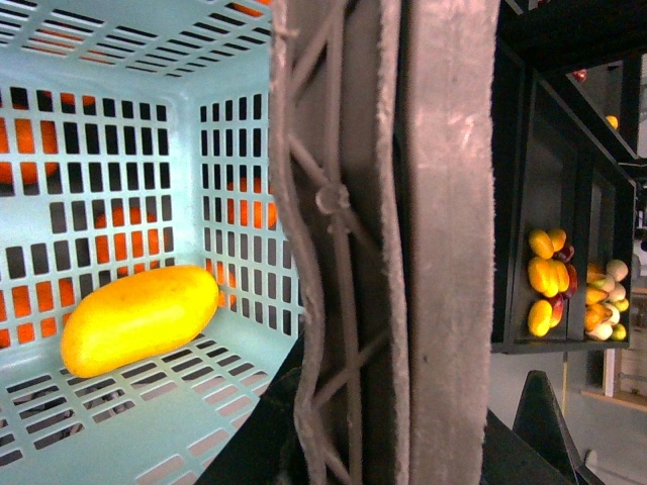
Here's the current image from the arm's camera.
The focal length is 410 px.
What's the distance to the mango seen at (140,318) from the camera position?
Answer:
~27.7 cm.
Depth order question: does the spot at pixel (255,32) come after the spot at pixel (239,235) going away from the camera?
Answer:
No.
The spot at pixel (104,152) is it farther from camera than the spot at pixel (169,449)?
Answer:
Yes.
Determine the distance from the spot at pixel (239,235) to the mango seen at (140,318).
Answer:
~9.5 cm.
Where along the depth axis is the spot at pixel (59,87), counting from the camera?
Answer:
~26.2 cm.
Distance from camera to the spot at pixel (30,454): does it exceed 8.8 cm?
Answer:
Yes.
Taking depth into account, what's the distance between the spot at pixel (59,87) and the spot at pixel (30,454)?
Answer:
~22.2 cm.
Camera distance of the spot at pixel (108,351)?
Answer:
~26.6 cm.
